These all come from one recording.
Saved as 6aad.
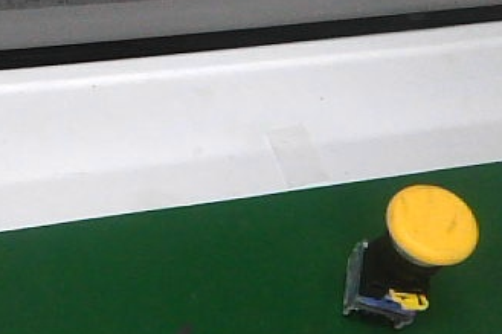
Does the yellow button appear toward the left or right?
right
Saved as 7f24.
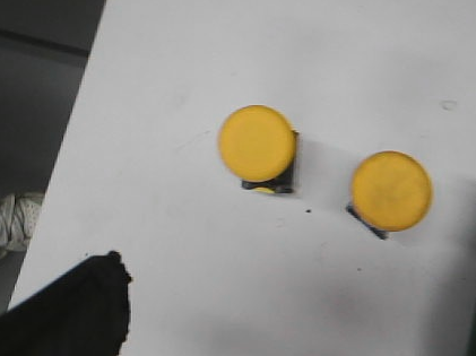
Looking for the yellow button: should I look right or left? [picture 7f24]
right
